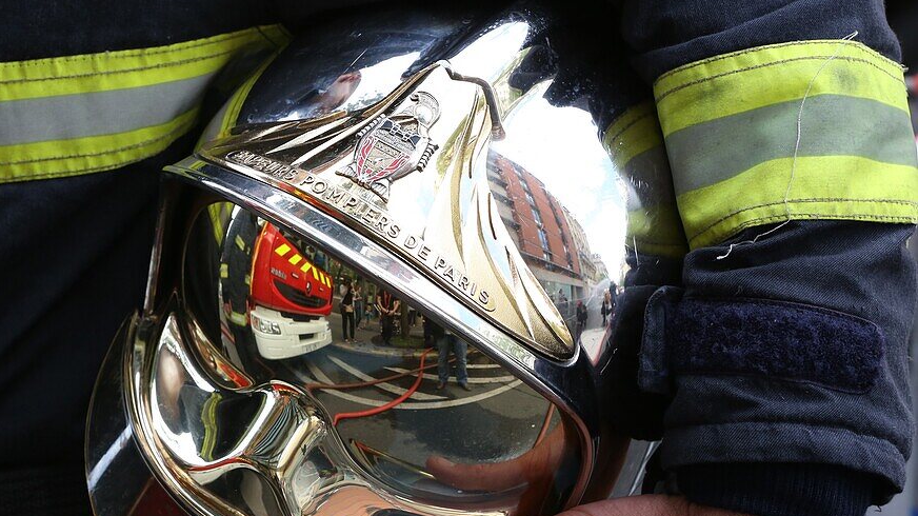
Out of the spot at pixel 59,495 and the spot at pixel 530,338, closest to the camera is the spot at pixel 530,338.
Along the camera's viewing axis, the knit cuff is 0.72 m out.
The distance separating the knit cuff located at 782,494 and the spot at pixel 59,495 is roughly 0.36 m.
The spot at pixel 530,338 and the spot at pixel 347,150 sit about 0.11 m from each other.
